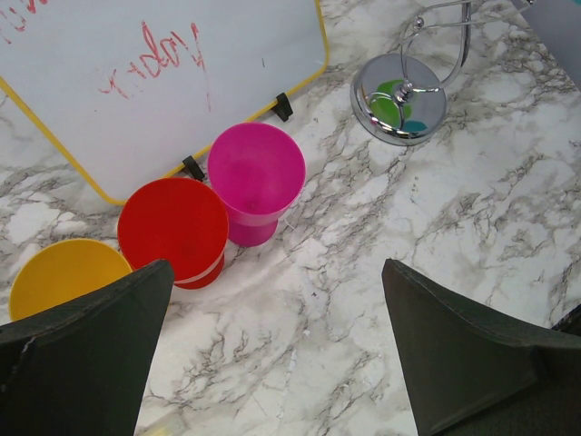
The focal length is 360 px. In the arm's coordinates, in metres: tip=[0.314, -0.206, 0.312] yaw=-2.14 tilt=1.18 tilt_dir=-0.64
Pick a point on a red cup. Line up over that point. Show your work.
Red cup: pixel (174, 218)
Spot straight below the gripper: (244, 310)
Offset right in the image ~ -0.072 m
Offset up in the image ~ 0.074 m
Image right, in the arm's axes = (cos(yaw), sin(yaw)) = (cos(-2.14), sin(-2.14)) = (-0.539, -0.842)
Image up, in the arm's axes = (-sin(yaw), cos(yaw)) = (0.842, -0.539)
Move = offset right * image right + offset up * image up = -0.072 * (-0.539, -0.842) + 0.074 * (0.842, -0.539) = (0.101, 0.021) m
Target = tip + move = (0.314, -0.206) + (0.101, 0.021) = (0.415, -0.185) m
Length of the move = sqrt(0.101**2 + 0.021**2) = 0.103 m
Already lined up (within 0.02 m)? 0.103 >= 0.02, so no
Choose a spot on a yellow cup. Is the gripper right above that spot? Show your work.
Yellow cup: pixel (71, 268)
Spot straight below the gripper: (244, 310)
Offset right in the image ~ -0.146 m
Offset up in the image ~ 0.023 m
Image right, in the arm's axes = (cos(yaw), sin(yaw)) = (cos(-2.14), sin(-2.14)) = (-0.539, -0.842)
Image up, in the arm's axes = (-sin(yaw), cos(yaw)) = (0.842, -0.539)
Move = offset right * image right + offset up * image up = -0.146 * (-0.539, -0.842) + 0.023 * (0.842, -0.539) = (0.098, 0.111) m
Target = tip + move = (0.314, -0.206) + (0.098, 0.111) = (0.412, -0.095) m
Length of the move = sqrt(0.098**2 + 0.111**2) = 0.148 m
Lined up (within 0.02 m)? 0.148 >= 0.02, so no
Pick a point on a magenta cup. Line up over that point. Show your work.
Magenta cup: pixel (257, 170)
Spot straight below the gripper: (244, 310)
Offset right in the image ~ 0.003 m
Offset up in the image ~ 0.137 m
Image right, in the arm's axes = (cos(yaw), sin(yaw)) = (cos(-2.14), sin(-2.14)) = (-0.539, -0.842)
Image up, in the arm's axes = (-sin(yaw), cos(yaw)) = (0.842, -0.539)
Move = offset right * image right + offset up * image up = 0.003 * (-0.539, -0.842) + 0.137 * (0.842, -0.539) = (0.114, -0.076) m
Target = tip + move = (0.314, -0.206) + (0.114, -0.076) = (0.428, -0.282) m
Length of the move = sqrt(0.114**2 + (-0.076)**2) = 0.137 m
Already lined up (within 0.02 m)? 0.137 >= 0.02, so no
